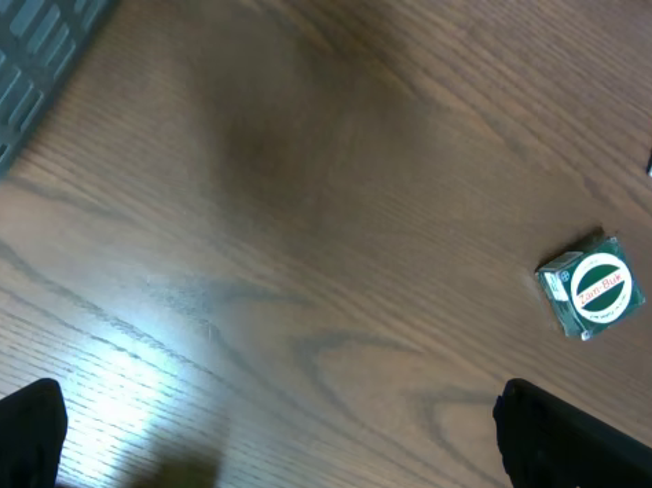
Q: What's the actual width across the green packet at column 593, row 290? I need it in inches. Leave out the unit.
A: 2.6
